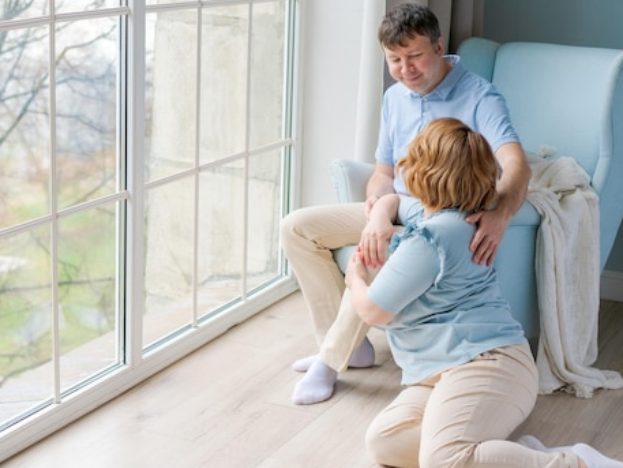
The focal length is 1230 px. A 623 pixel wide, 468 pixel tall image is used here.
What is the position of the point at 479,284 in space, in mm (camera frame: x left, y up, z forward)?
(-389, -117, 2880)

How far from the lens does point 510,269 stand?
10.9 feet

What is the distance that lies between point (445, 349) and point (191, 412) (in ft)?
2.35

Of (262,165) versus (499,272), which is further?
(262,165)

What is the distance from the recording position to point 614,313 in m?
4.20

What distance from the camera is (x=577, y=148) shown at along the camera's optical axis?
364cm

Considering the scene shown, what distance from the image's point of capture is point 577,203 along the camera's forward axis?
134 inches

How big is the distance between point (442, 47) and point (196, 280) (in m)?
1.02

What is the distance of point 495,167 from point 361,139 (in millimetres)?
943

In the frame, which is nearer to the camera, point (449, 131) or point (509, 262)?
point (449, 131)

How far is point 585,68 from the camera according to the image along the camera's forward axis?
3674 mm

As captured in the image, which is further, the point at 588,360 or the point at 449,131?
the point at 588,360

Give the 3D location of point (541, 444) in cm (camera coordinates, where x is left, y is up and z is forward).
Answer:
(-56, -51, 301)

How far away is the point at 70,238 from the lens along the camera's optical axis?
10.0ft

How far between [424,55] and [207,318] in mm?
1107

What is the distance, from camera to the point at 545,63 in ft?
12.5

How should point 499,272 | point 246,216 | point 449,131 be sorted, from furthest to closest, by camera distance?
point 246,216
point 499,272
point 449,131

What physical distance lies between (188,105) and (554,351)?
4.05 ft

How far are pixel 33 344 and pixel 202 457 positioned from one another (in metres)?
0.50

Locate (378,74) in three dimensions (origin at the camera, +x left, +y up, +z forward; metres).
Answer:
(-0.20, 0.49, 3.76)

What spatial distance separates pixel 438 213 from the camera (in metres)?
2.83

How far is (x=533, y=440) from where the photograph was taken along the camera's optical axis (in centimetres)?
295

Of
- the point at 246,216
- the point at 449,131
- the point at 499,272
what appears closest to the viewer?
the point at 449,131
